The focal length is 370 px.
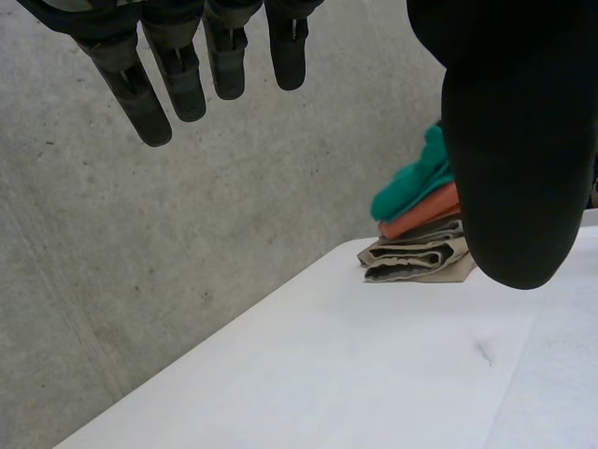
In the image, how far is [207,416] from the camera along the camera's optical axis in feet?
1.49

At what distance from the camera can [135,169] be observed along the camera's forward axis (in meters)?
0.66

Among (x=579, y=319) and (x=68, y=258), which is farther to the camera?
(x=68, y=258)

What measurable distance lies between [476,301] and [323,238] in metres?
0.53

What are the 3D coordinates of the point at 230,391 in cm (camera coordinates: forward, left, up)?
(49.3, 9.4, -22.1)

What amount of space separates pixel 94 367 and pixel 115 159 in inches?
13.77

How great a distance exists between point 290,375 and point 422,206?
0.33 m

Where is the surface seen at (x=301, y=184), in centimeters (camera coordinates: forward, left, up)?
(94.5, -0.3, 11.0)

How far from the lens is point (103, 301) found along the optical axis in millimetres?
605

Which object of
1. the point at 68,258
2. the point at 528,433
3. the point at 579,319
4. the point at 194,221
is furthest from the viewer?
the point at 194,221

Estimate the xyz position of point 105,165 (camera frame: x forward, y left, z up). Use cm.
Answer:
(63.0, 33.7, 10.8)

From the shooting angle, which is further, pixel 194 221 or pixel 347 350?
pixel 194 221

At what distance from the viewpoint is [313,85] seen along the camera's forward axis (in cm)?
101.9

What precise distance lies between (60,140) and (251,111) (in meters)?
0.41

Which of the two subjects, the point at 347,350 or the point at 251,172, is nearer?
the point at 347,350

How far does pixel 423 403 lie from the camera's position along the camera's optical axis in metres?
0.35

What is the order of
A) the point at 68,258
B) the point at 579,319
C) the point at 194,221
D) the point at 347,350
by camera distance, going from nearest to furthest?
the point at 579,319, the point at 347,350, the point at 68,258, the point at 194,221

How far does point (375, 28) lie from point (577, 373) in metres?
1.26

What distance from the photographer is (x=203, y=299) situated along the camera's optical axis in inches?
28.61

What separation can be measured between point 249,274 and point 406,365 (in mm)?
460

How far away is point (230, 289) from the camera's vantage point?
2.528 ft

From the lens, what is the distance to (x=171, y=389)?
567 millimetres

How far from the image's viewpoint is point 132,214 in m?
0.65
